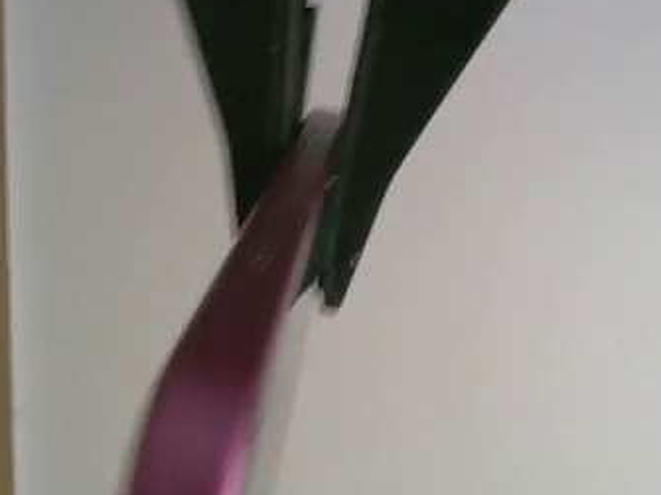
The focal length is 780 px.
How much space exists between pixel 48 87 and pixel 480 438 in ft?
1.35

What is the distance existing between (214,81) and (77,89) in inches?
19.74

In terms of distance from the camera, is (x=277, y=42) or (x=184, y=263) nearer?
(x=277, y=42)

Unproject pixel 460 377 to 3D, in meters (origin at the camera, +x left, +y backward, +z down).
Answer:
(-0.093, -0.554, 0.094)

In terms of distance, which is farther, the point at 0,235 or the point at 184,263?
the point at 184,263

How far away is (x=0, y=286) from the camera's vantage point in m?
0.52

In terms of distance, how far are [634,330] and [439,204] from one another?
0.17 meters

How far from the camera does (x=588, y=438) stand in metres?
0.55

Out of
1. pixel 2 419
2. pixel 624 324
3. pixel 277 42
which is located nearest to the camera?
pixel 277 42

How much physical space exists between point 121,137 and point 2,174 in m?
0.09

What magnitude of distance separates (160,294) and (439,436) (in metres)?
0.23

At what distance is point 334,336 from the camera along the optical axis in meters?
0.56

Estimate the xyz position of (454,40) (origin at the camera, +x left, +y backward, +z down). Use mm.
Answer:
(-18, -113, -30)

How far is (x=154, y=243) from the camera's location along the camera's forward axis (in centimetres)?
57.0

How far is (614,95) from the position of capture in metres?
0.57

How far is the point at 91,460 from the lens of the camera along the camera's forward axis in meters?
0.56

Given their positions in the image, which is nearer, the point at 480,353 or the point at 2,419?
the point at 2,419

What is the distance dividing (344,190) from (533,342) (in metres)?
0.46

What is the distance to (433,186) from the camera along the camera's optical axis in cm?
56.6

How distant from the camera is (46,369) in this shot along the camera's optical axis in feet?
1.85

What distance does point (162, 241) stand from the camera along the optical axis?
569 mm

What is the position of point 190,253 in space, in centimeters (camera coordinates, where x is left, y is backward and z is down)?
(10.3, -56.8, 0.5)

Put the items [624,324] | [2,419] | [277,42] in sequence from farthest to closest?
1. [624,324]
2. [2,419]
3. [277,42]
